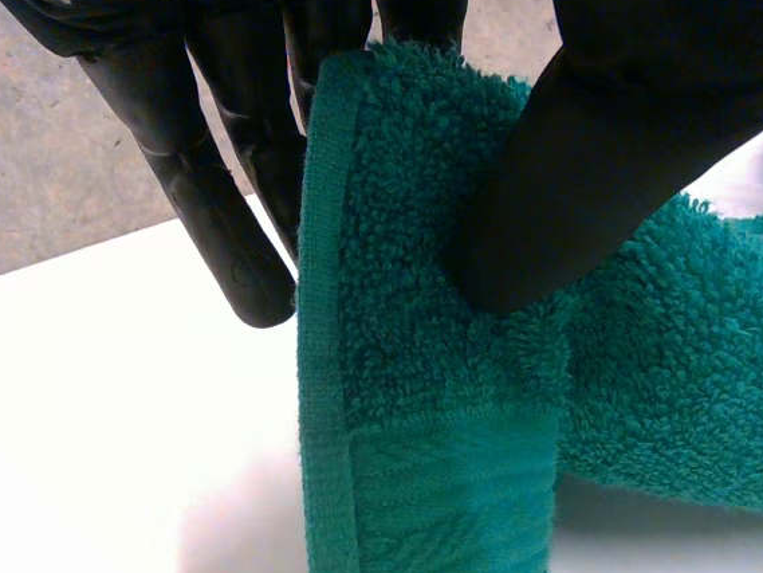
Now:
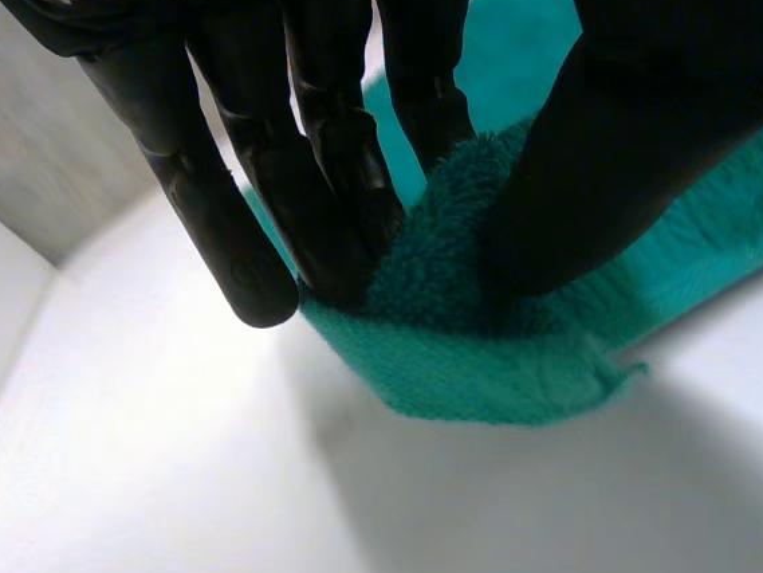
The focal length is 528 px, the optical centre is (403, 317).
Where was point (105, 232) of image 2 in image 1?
out of view
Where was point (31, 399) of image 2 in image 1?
out of view
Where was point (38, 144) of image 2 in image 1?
out of view
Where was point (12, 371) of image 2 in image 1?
out of view
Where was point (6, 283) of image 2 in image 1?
out of view
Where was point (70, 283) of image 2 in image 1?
out of view
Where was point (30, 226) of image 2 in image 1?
out of view
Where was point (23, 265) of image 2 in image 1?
out of view
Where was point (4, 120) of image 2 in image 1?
out of view
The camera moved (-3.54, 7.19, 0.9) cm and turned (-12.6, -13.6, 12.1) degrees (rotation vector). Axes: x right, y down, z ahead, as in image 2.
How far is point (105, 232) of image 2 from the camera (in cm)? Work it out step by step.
Same point in image 1: out of view, so can't triangulate
Estimated depth ≈ 63.2 cm
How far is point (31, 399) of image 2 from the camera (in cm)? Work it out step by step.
Same point in image 1: out of view, so can't triangulate
Estimated depth ≈ 37.7 cm
